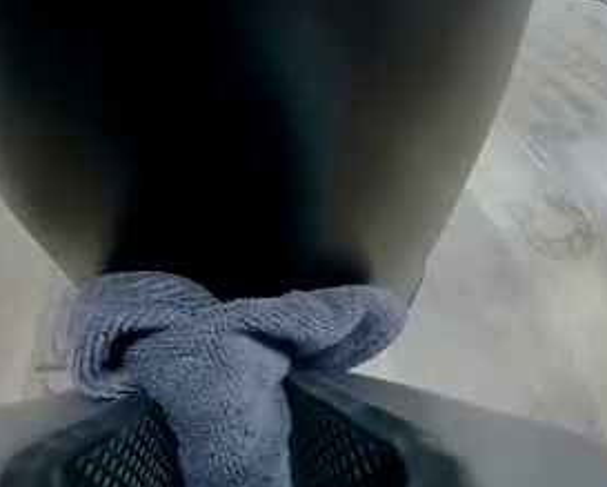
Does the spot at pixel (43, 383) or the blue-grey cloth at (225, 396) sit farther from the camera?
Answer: The spot at pixel (43, 383).
